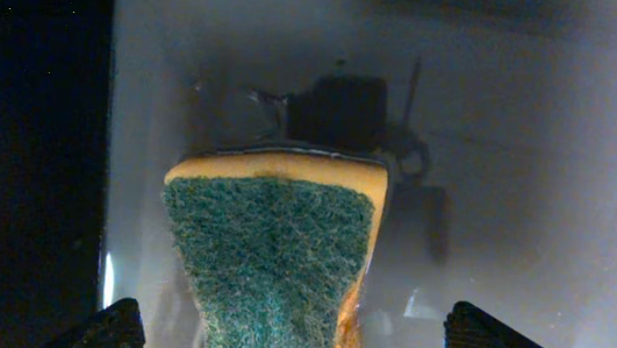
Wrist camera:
<question>In this picture, how far from the camera is the small rectangular black tray at pixel (501, 116)?
1. 18.0 cm
2. 10.8 cm</question>
<answer>2.</answer>
<question>what depth is the sponge at pixel (274, 269) at
1. 3.5 cm
2. 8.8 cm
3. 13.9 cm
4. 5.5 cm</question>
<answer>2.</answer>
<question>Is point (395, 307) or is point (20, 91) the farther one from the camera?
1. point (395, 307)
2. point (20, 91)</question>
<answer>1.</answer>
<question>depth of point (414, 142)
1. 18.1 cm
2. 6.7 cm
3. 4.1 cm
4. 11.1 cm</question>
<answer>4.</answer>
<question>Where along the depth axis is point (88, 28), counting from the camera?
1. 5.8 cm
2. 9.9 cm</question>
<answer>2.</answer>
<question>How long would a straight line from the small rectangular black tray at pixel (501, 116) to the sponge at pixel (274, 269) be?
1. 4.0 cm
2. 2.1 cm
3. 7.6 cm</question>
<answer>3.</answer>
<question>Between point (88, 28) and point (597, 91), how far is it?
1. 8.7 cm
2. 13.9 cm</question>
<answer>2.</answer>
<question>What distance is point (597, 91) from the camera at?
1. 3.6 cm
2. 10.6 cm
3. 5.1 cm
4. 7.4 cm</question>
<answer>2.</answer>
